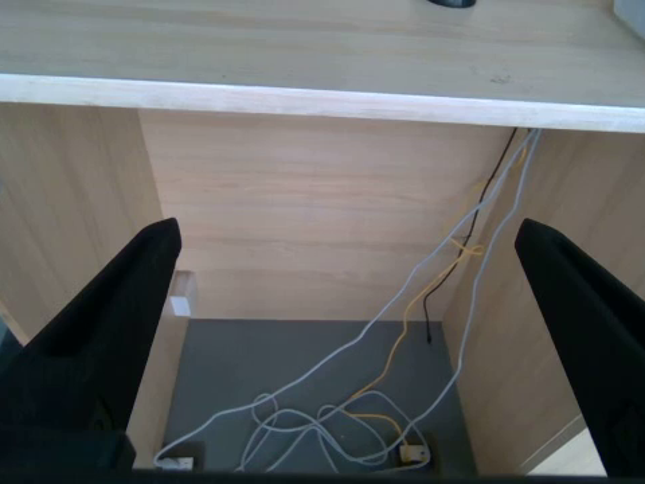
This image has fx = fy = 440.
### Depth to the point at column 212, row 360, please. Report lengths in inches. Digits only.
44.1

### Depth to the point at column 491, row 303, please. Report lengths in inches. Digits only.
37.6

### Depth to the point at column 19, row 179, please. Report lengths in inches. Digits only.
18.5

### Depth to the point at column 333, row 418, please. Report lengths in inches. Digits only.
41.8

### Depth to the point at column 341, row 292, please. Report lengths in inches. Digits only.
45.4

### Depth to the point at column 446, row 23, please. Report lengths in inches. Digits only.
14.4

